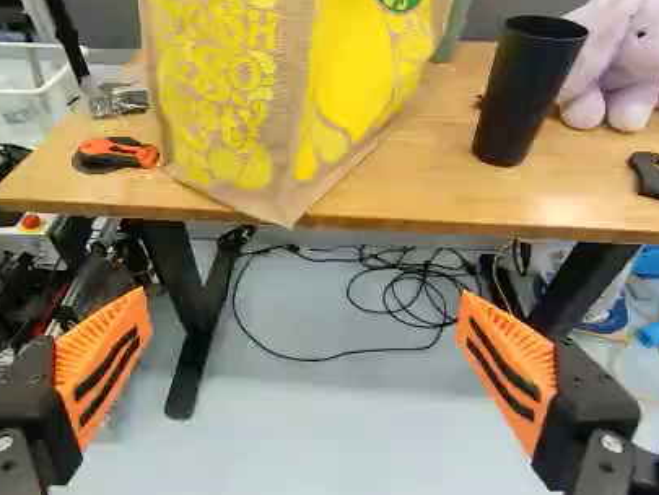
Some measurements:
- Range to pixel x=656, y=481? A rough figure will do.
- roughly 0.11 metres
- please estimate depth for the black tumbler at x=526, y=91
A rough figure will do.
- roughly 0.45 metres
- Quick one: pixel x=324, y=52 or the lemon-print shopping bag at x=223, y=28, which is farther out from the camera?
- pixel x=324, y=52
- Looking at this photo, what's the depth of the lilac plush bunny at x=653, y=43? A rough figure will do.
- roughly 0.52 metres
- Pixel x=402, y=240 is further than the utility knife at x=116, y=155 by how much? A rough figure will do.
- roughly 0.87 metres
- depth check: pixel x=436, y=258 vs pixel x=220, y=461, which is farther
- pixel x=436, y=258
